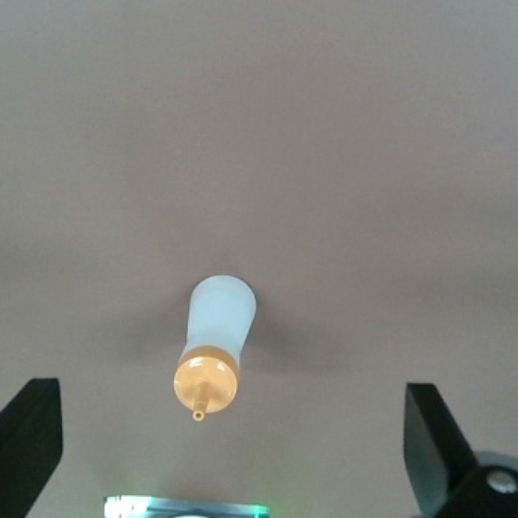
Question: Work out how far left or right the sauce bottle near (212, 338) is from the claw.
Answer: 0.042 m left

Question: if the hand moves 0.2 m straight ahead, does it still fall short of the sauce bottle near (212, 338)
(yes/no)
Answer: yes

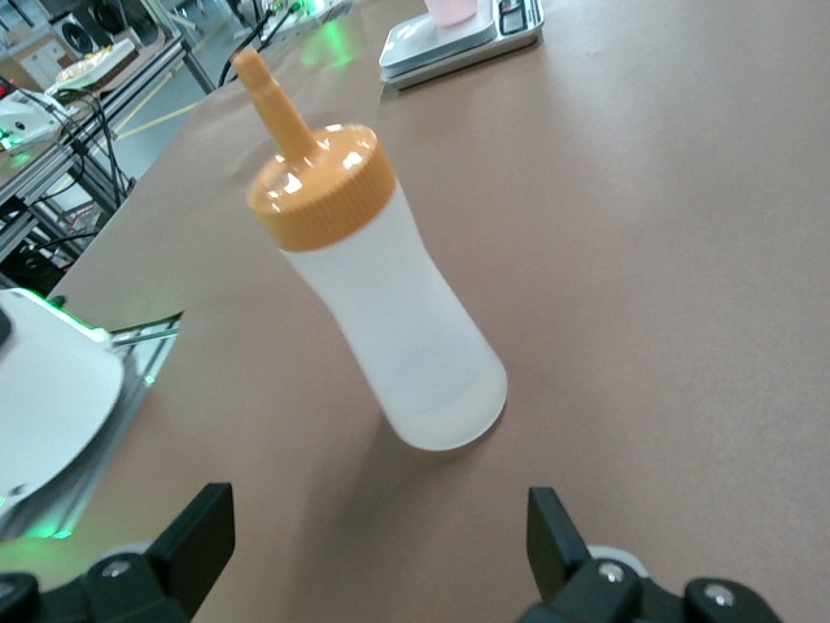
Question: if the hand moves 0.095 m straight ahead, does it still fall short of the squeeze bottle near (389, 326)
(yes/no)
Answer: no

